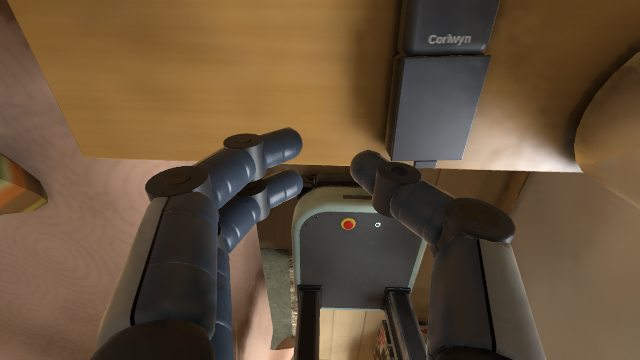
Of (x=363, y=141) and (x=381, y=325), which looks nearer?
(x=363, y=141)

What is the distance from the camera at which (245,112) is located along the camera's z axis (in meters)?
0.180

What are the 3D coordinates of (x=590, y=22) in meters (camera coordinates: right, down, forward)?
(0.167, -0.097, 0.150)

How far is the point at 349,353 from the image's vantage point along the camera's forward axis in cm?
171.3

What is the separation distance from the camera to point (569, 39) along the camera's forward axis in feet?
0.509

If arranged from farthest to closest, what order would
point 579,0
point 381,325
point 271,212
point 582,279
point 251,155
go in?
point 381,325, point 271,212, point 582,279, point 579,0, point 251,155

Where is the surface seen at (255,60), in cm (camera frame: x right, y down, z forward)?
(-4.3, -8.0, 16.3)

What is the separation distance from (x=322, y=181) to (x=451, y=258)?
0.844 meters

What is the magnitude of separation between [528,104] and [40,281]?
2.595ft

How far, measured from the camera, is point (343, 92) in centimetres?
17.3

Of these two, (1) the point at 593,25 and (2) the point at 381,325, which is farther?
(2) the point at 381,325

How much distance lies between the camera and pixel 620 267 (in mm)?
643

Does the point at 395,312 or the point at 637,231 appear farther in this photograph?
the point at 395,312

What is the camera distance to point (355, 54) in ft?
0.528

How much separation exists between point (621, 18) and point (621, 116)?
0.062 meters

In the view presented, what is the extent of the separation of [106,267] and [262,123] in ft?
1.589

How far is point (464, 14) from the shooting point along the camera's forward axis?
13.2 cm

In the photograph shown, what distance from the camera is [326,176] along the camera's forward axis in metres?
0.951

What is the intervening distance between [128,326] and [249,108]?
6.30 inches

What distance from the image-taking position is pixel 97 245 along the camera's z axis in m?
0.423

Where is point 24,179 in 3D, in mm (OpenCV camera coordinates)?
(-393, -1, 325)

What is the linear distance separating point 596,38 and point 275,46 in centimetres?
20.4

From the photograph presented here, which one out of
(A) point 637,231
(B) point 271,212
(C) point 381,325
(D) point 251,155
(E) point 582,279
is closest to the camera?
(D) point 251,155
